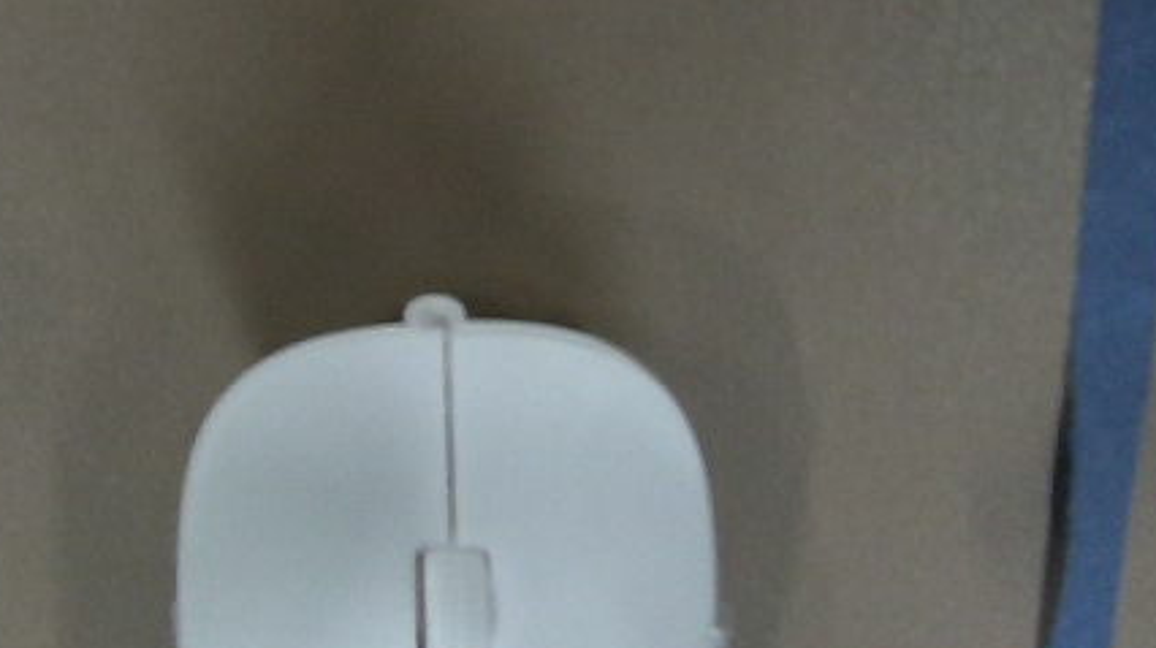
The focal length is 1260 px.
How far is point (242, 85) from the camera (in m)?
0.12
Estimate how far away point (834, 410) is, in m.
0.15
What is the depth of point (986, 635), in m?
0.17
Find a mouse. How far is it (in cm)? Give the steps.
Position in the image: (451, 549)
Edges: (177, 557), (715, 557)
Size in pixels = 715 - 177 = 538 px
Physical size ≈ 5.6 cm
Distance from the camera = focal length × physical size / size in pixels = 1260 × 5.6 / 538 = 13.1 cm
